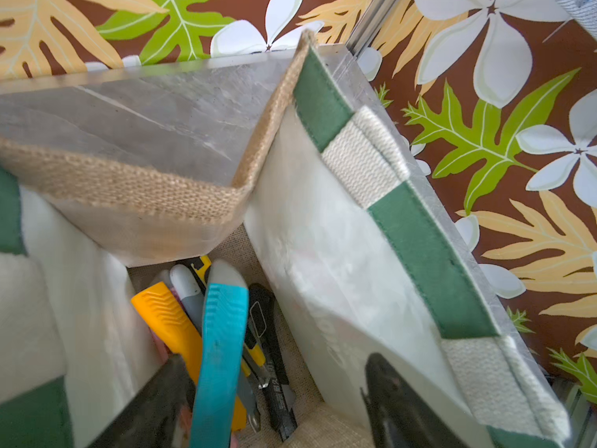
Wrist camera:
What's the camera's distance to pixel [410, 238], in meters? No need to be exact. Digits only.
0.14
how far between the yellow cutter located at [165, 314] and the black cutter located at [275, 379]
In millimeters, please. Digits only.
136
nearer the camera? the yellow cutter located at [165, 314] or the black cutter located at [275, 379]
yellow cutter
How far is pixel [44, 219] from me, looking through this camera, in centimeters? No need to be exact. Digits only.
9
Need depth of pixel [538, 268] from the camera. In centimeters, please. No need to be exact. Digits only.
50
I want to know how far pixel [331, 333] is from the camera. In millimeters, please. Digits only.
216
